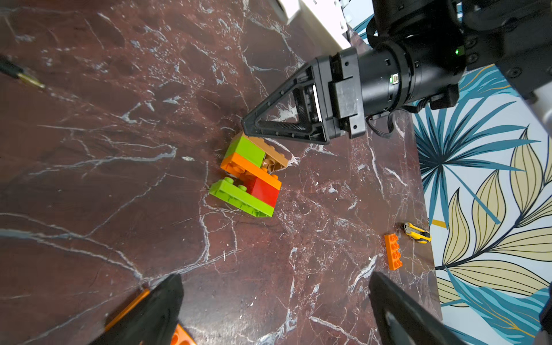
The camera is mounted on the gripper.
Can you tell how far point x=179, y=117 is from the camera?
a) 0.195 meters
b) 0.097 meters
a
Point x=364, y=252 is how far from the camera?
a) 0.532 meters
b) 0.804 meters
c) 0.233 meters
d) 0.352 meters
d
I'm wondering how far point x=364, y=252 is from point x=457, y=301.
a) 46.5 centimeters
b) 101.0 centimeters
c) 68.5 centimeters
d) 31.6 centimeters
a
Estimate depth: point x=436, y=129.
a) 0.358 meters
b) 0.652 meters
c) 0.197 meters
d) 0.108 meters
b
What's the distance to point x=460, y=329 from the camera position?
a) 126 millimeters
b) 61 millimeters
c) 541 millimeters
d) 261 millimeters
c
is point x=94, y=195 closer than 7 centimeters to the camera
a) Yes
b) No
b
